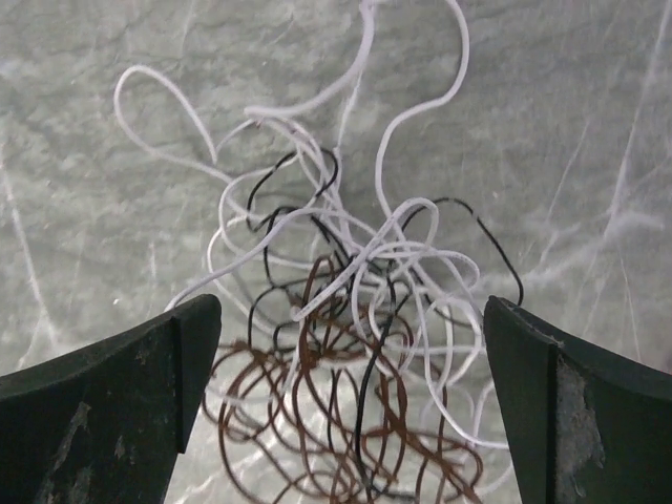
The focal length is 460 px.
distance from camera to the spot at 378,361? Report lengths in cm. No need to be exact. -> 21 centimeters
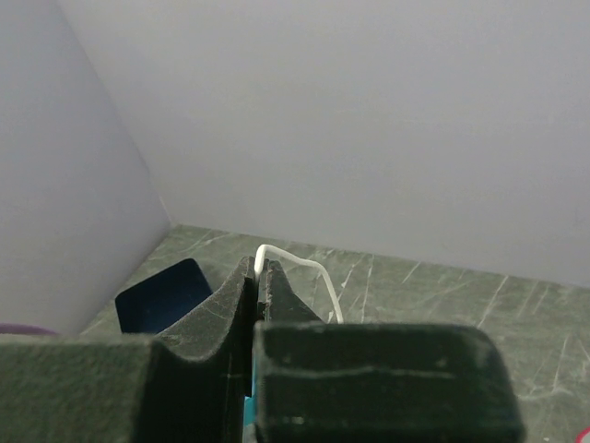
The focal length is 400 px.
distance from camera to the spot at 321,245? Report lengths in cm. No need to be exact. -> 88 centimeters
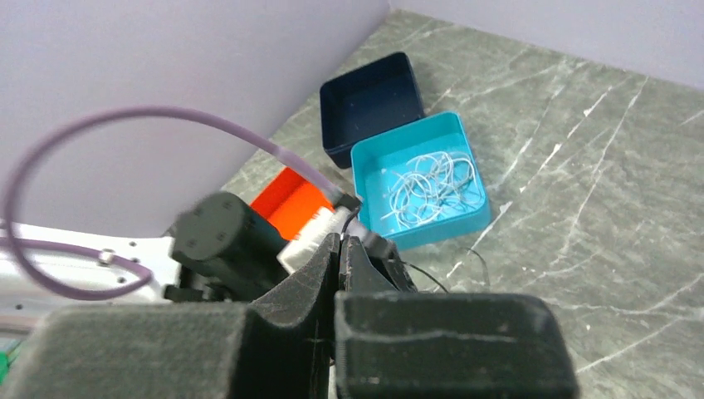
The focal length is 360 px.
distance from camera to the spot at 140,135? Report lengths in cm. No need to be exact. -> 65 centimeters
